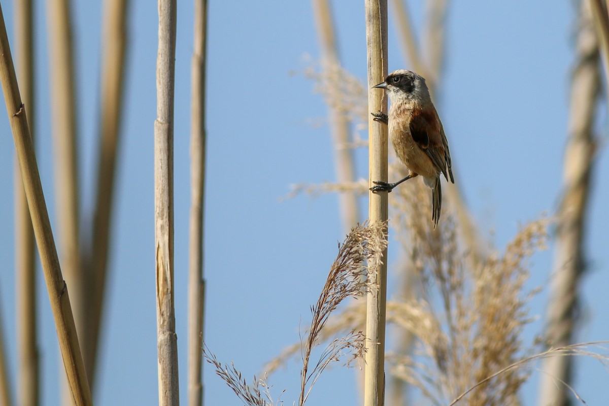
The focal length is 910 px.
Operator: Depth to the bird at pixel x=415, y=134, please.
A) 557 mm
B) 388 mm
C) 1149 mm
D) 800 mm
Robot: A
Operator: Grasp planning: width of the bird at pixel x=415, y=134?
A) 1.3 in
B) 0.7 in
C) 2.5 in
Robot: A
